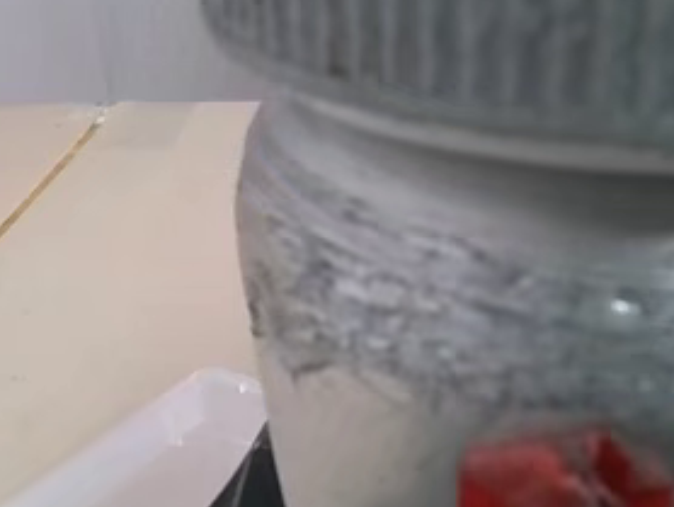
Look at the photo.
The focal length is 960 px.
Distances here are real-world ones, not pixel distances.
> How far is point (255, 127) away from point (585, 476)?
approx. 3.0 centimeters
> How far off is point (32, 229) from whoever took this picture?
approx. 51.6 centimeters
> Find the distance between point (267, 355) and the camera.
approx. 6.0 centimeters
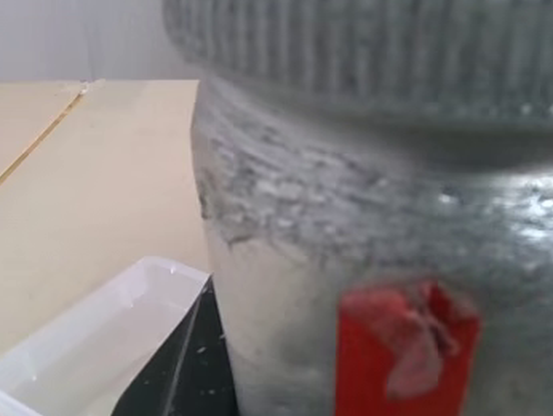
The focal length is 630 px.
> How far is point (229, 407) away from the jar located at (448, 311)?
approx. 2.4 centimeters
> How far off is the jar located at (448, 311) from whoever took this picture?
approx. 5.4 centimeters
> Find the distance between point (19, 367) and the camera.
approx. 26.7 centimeters
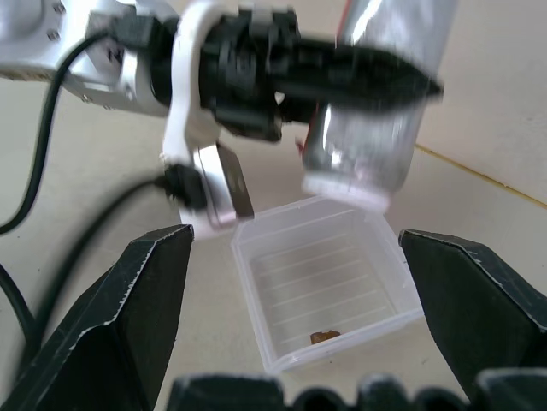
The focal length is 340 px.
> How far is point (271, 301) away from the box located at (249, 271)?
approx. 2.9 centimeters
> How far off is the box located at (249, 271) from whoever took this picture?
approx. 26.1 centimeters
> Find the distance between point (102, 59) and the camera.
approx. 16.3 centimeters
